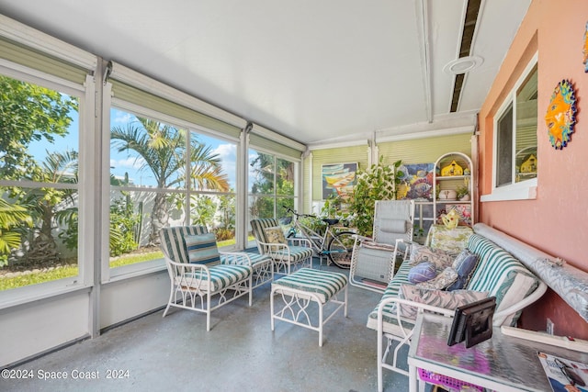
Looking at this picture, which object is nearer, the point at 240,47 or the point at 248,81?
the point at 240,47

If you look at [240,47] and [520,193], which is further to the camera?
[240,47]

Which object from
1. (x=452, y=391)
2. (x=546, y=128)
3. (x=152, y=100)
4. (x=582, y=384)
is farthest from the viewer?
(x=152, y=100)

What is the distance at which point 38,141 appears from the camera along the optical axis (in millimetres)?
2029

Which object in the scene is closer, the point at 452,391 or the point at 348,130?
the point at 452,391

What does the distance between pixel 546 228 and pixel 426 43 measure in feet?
5.39

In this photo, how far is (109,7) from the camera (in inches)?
66.9

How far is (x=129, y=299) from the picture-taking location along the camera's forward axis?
2516mm

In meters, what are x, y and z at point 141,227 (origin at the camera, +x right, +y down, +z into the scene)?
(-1.72, 0.35, 2.78)

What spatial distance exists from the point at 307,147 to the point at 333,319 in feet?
12.7

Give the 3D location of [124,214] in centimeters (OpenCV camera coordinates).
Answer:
(-180, 20, 261)

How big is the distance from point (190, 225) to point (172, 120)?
4.34 feet

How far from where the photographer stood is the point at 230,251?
150 inches

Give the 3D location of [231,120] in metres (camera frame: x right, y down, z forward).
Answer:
(-0.94, -1.13, 3.67)

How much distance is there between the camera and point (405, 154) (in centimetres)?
443

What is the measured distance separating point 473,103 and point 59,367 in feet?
17.2

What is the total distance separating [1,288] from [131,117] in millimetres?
1818

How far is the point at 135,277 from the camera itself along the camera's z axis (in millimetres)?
2541

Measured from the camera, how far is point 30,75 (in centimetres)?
194

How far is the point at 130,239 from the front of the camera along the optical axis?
8.77 feet

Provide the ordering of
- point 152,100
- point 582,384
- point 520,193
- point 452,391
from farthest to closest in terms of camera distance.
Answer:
1. point 152,100
2. point 520,193
3. point 452,391
4. point 582,384

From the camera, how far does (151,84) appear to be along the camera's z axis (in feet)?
8.67

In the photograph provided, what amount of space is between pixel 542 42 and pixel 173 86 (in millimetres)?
3263
